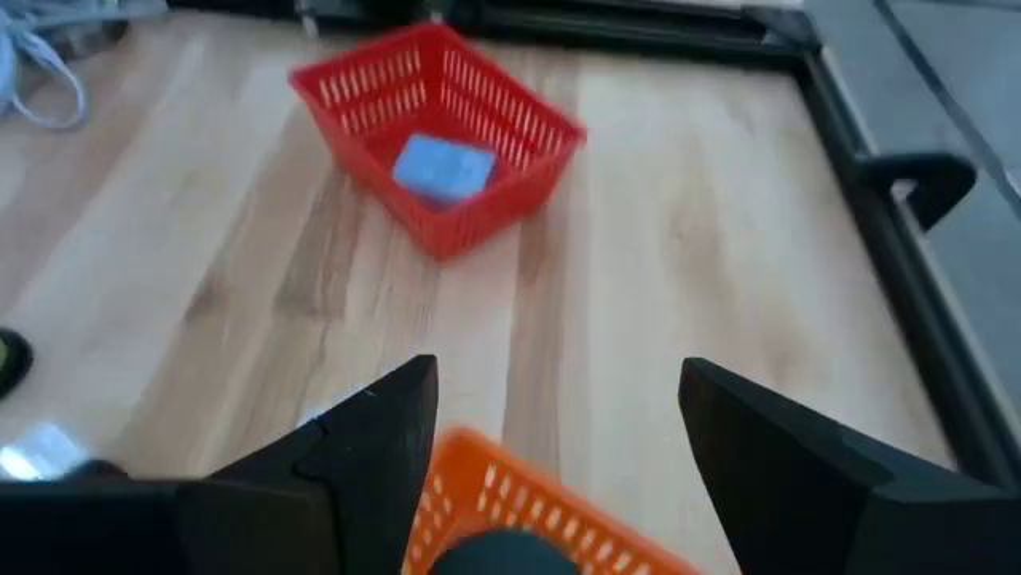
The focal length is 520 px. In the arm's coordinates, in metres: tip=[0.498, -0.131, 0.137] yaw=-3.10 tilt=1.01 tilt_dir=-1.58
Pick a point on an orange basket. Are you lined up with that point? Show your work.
Orange basket: at (484, 492)
Going straight down, the gripper lands at: (512, 522)
Offset right in the picture: about -0.012 m
Offset up in the picture: about 0.011 m
Picture right, in the arm's axes = (cos(yaw), sin(yaw)) = (cos(-3.10), sin(-3.10)) = (-0.999, -0.042)
Picture up, in the arm's axes = (-sin(yaw), cos(yaw)) = (0.042, -0.999)
Move = offset right * picture right + offset up * picture up = -0.012 * (-0.999, -0.042) + 0.011 * (0.042, -0.999) = (0.012, -0.010) m
New position = tip + move = (0.498, -0.131) + (0.012, -0.010) = (0.510, -0.141) m
Length of the move = sqrt(0.012^2 + (-0.010)^2) = 0.016 m
Lined up (within 0.02 m)? 0.016 < 0.02, so yes
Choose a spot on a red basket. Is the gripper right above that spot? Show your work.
Red basket: at (409, 87)
Going straight down, the gripper lands at: (512, 522)
Offset right in the picture: about -0.076 m
Offset up in the picture: about 0.285 m
Picture right, in the arm's axes = (cos(yaw), sin(yaw)) = (cos(-3.10), sin(-3.10)) = (-0.999, -0.042)
Picture up, in the arm's axes = (-sin(yaw), cos(yaw)) = (0.042, -0.999)
Move = offset right * picture right + offset up * picture up = -0.076 * (-0.999, -0.042) + 0.285 * (0.042, -0.999) = (0.088, -0.282) m
New position = tip + move = (0.498, -0.131) + (0.088, -0.282) = (0.586, -0.413) m
Length of the move = sqrt(0.088^2 + (-0.282)^2) = 0.295 m
Lined up (within 0.02 m)? 0.295 >= 0.02, so no
